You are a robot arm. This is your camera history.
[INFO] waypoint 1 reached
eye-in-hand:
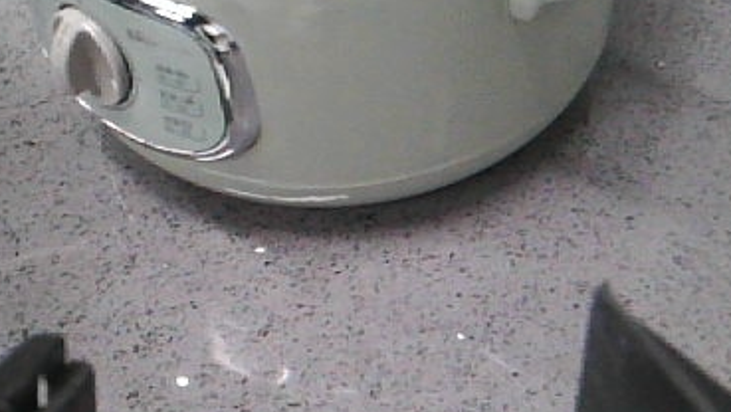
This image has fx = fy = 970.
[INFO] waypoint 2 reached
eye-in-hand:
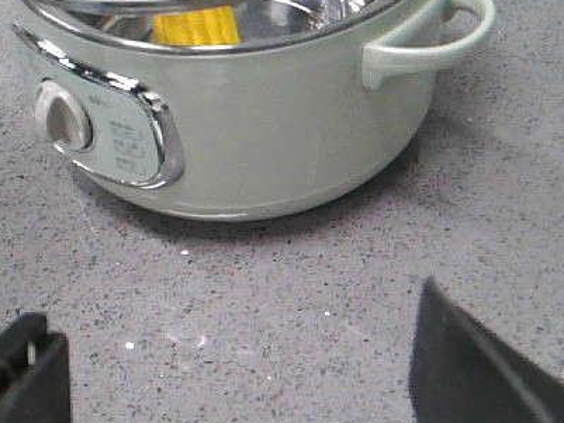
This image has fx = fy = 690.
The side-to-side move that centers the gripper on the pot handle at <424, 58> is 3 in right.
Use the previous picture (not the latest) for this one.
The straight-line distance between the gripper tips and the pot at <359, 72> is 9 in.
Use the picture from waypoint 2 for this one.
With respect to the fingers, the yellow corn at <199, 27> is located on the left.
